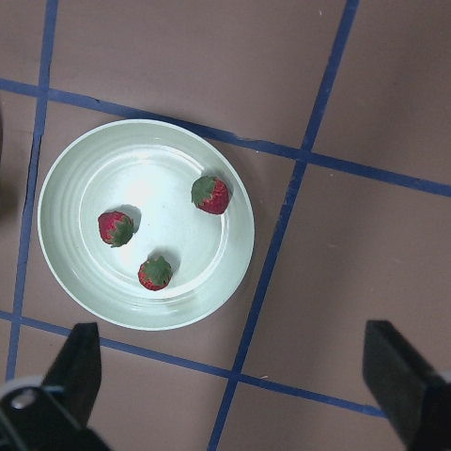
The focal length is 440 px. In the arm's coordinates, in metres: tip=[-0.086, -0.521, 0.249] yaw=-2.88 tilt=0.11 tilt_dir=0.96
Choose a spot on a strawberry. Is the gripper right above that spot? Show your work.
Strawberry: at (209, 190)
Going straight down, the gripper lands at: (241, 195)
Offset right in the picture ≈ -0.027 m
Offset up in the picture ≈ 0.006 m
Picture right, in the arm's axes = (cos(yaw), sin(yaw)) = (cos(-2.88), sin(-2.88)) = (-0.966, -0.259)
Picture up, in the arm's axes = (-sin(yaw), cos(yaw)) = (0.259, -0.966)
Move = offset right × picture right + offset up × picture up = -0.027 × (-0.966, -0.259) + 0.006 × (0.259, -0.966) = (0.028, 0.001) m
New position = tip + move = (-0.086, -0.521) + (0.028, 0.001) = (-0.058, -0.520) m
Length of the move = √(0.028² + 0.001²) = 0.028 m
Lined up (within 0.02 m)? 0.028 ≥ 0.02, so no
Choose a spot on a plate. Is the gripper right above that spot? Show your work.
Plate: at (133, 166)
Going straight down, the gripper lands at: (241, 195)
Offset right in the picture ≈ -0.097 m
Offset up in the picture ≈ 0.023 m
Picture right, in the arm's axes = (cos(yaw), sin(yaw)) = (cos(-2.88), sin(-2.88)) = (-0.966, -0.259)
Picture up, in the arm's axes = (-sin(yaw), cos(yaw)) = (0.259, -0.966)
Move = offset right × picture right + offset up × picture up = -0.097 × (-0.966, -0.259) + 0.023 × (0.259, -0.966) = (0.100, 0.003) m
New position = tip + move = (-0.086, -0.521) + (0.100, 0.003) = (0.014, -0.518) m
Length of the move = √(0.100² + 0.003²) = 0.100 m
Lined up (within 0.02 m)? 0.100 ≥ 0.02, so no
